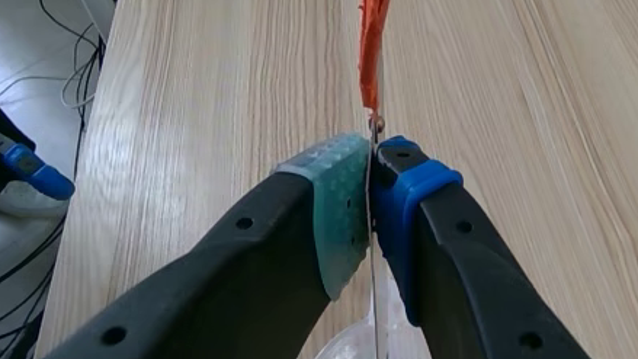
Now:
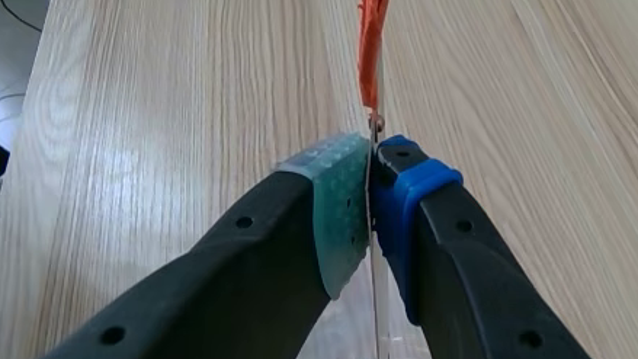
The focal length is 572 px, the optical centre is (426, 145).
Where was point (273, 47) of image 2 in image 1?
[307, 108]
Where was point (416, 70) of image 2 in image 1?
[431, 143]
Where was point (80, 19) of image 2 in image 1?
[134, 63]
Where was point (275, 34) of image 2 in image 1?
[308, 95]
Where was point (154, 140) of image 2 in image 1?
[199, 189]
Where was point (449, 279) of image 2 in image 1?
on the gripper
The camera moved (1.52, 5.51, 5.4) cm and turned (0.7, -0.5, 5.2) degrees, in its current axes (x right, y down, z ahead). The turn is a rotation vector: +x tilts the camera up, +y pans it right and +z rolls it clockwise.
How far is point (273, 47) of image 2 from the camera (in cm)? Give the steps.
Match in image 1: (307, 108)
Lens distortion: small
Corrected for the turn = (307, 108) rotated by (-0.7, 0.5, -5.2) degrees = (310, 126)
Parallax in y = 126 - 47 = 79 px
Pixels from centre = 126 - 145 = -19 px
Depth = (focal length · move down - pixels from centre · move ahead) / parallax = (572 · 5.51 - (-19) · 5.4) / 79 = (3151.72 - (-102.6)) / 79 = 3254.32 / 79 = 41.2 cm
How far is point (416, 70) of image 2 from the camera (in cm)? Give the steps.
Match in image 1: (431, 143)
Lens distortion: small
Corrected for the turn = (431, 143) rotated by (-0.7, 0.5, -5.2) degrees = (436, 149)
Parallax in y = 149 - 70 = 79 px
Pixels from centre = 149 - 145 = 4 px
Depth = (focal length · move down - pixels from centre · move ahead) / parallax = (572 · 5.51 - 4 · 5.4) / 79 = (3151.72 - 21.6) / 79 = 3130.12 / 79 = 39.6 cm
